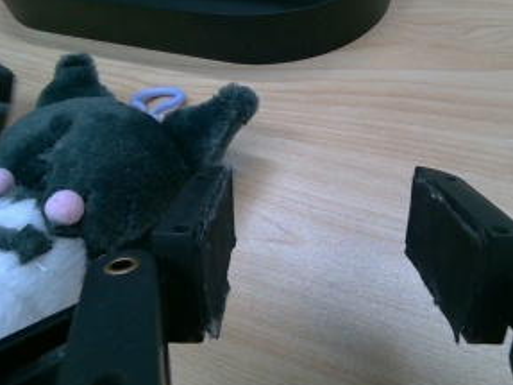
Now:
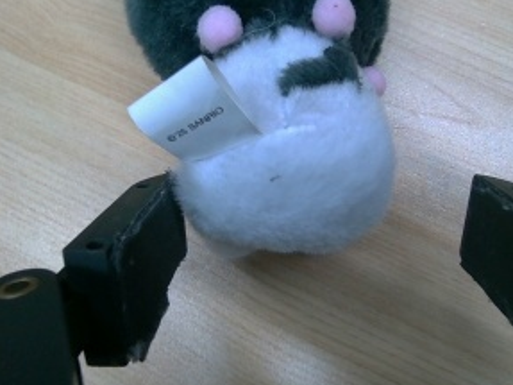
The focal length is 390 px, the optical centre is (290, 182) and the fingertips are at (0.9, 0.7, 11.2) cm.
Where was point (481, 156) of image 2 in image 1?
[301, 268]
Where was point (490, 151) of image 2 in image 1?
[308, 263]
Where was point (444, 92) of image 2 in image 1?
[271, 221]
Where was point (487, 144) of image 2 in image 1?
[305, 258]
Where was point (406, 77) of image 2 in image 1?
[241, 213]
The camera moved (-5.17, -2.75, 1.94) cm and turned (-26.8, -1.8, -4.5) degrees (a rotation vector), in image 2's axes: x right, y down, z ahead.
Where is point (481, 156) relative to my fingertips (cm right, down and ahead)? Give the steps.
Match in image 1: (301, 268)
Lens distortion: small
With the camera's turn undone = (301, 268) rotated by (26.8, 1.8, 4.5) degrees = (314, 83)
Disparity in x = 314 - 481 = -167 px
Pixels from centre = 314 - 290 = 24 px
Depth = (focal length · move right - pixels from centre · move ahead) / disparity = (390 · (-5.17) - 24 · 1.94) / (-167) = (-2016.3 - 46.56) / (-167) = -2062.86 / (-167) = 12.4 cm
Right of the camera = (x - centre x) · depth / focal length = (481 - 290) · 12.4 / 390 = 6.1 cm
Down from the camera = (y - centre y) · depth / focal length = (156 - 182) · 12.4 / 390 = -0.8 cm
Offset = (right, down, depth) - fingertips = (6.1, -0.8, 12.4) - (0.9, 0.7, 11.2) = (5.2, -1.5, 1.2) cm
If I closed now, would that point be between the fingertips? no
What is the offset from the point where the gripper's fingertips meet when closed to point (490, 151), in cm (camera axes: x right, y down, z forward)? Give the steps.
Match in image 1: (308, 263)
Lens distortion: small
With the camera's turn undone = (308, 263) rotated by (26.8, 1.8, 4.5) degrees = (322, 79)
Disparity in x = 322 - 490 = -168 px
Pixels from centre = 322 - 290 = 32 px
Depth = (focal length · move right - pixels from centre · move ahead) / disparity = (390 · (-5.17) - 32 · 1.94) / (-168) = (-2016.3 - 62.08) / (-168) = -2078.38 / (-168) = 12.4 cm
Right of the camera = (x - centre x) · depth / focal length = (490 - 290) · 12.4 / 390 = 6.4 cm
Down from the camera = (y - centre y) · depth / focal length = (151 - 182) · 12.4 / 390 = -1.0 cm
Offset = (right, down, depth) - fingertips = (6.4, -1.0, 12.4) - (0.9, 0.7, 11.2) = (5.5, -1.7, 1.2) cm
If I closed now, would that point be between the fingertips? no
